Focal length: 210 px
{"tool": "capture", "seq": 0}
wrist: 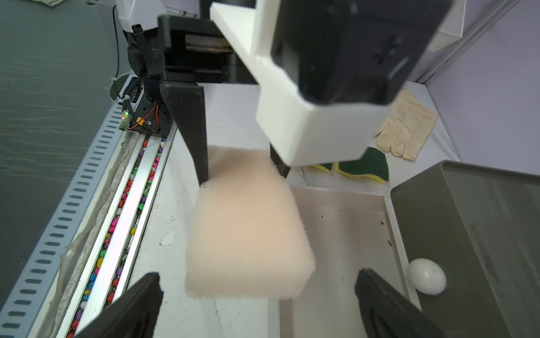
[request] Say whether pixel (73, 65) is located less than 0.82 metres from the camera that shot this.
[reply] Yes
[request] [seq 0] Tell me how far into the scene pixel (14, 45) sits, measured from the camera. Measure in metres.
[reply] 0.406 metres
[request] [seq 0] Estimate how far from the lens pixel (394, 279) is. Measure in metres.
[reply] 0.302 metres
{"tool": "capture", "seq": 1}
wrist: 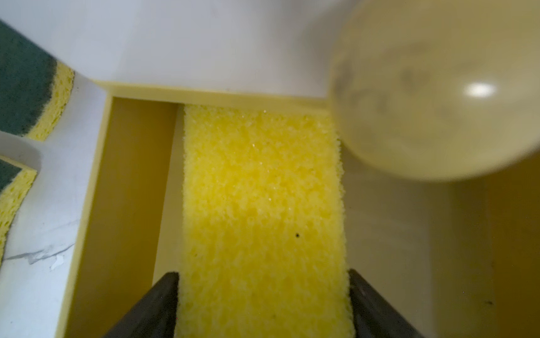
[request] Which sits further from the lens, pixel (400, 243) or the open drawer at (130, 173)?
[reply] Pixel (400, 243)
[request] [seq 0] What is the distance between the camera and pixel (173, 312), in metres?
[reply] 0.287 metres
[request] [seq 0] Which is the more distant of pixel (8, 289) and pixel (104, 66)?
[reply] Pixel (104, 66)
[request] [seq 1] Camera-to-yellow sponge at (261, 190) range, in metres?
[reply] 0.088 metres
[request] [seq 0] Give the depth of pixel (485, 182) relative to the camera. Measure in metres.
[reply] 0.242 metres
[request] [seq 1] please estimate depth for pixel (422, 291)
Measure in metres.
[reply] 0.124 metres
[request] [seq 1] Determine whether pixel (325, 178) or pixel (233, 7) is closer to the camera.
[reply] Pixel (233, 7)
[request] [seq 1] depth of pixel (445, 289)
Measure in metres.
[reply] 0.124 metres
